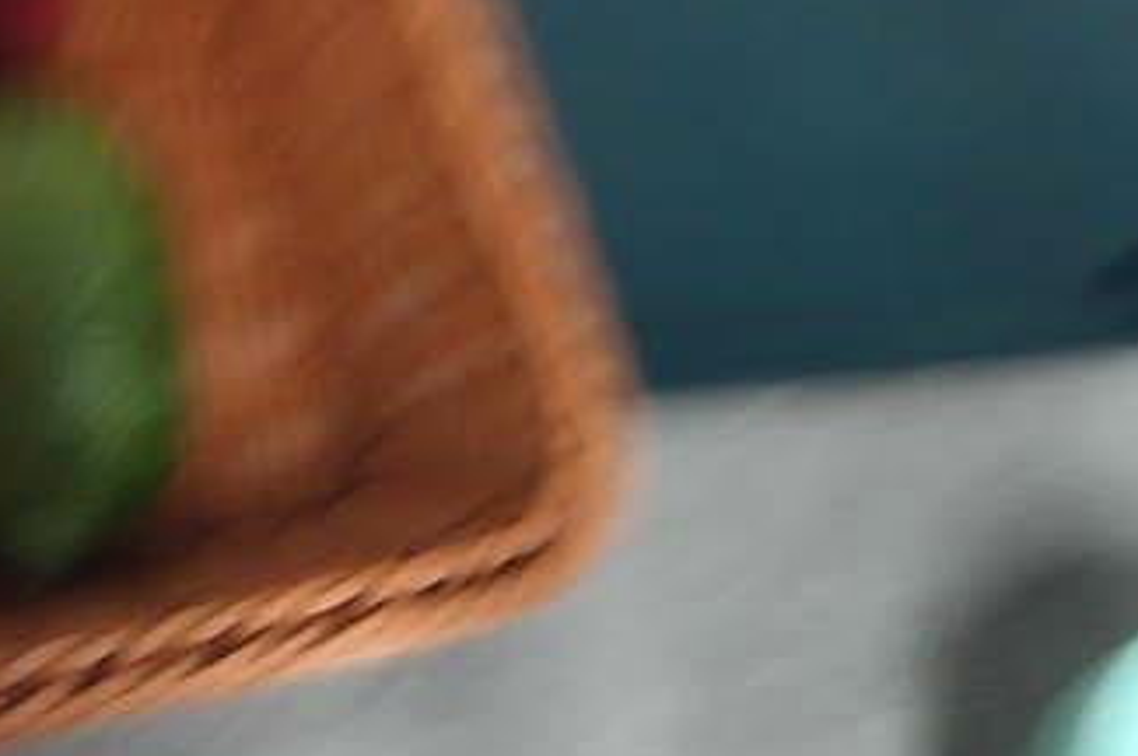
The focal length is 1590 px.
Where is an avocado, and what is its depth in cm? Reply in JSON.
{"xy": [36, 334], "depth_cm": 25.5}
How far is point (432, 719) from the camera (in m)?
0.324
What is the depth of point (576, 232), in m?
0.370
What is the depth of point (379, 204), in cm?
31.1
